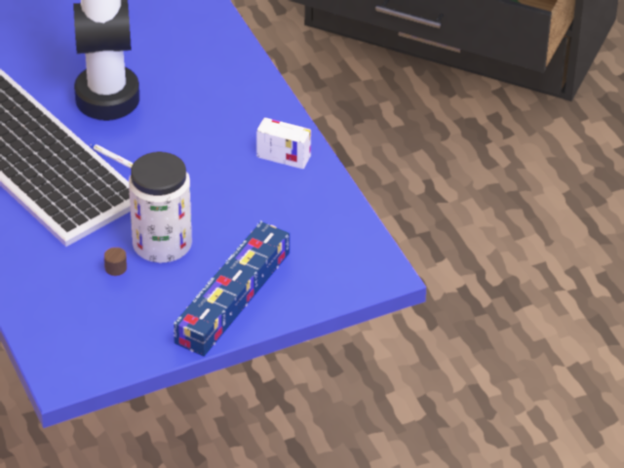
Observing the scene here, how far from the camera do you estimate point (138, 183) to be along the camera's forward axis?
2.809m

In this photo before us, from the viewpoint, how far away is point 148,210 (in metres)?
2.826

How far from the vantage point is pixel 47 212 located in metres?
2.939

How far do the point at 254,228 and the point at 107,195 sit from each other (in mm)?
215

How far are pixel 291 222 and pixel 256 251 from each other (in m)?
0.109

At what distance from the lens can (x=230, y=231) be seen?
115.74 inches

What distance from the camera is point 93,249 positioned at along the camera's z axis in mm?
2914

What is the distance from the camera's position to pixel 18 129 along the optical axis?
3.053m

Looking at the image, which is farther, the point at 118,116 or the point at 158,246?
the point at 118,116

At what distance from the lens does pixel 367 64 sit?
4542mm

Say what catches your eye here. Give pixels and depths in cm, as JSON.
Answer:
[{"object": "box", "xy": [284, 143], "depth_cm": 300.6}, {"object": "pen", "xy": [111, 155], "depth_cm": 303.2}]

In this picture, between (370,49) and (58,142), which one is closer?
(58,142)

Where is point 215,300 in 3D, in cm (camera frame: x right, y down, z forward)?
(-12.0, 8.3, 279.6)

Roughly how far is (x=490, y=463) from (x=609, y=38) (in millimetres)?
1171

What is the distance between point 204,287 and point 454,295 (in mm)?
1331

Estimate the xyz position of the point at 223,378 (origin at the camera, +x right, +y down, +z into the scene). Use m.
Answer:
(-0.155, 0.254, 3.935)

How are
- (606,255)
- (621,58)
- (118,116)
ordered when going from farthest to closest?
(621,58), (606,255), (118,116)

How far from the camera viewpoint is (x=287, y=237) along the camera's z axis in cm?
288.1
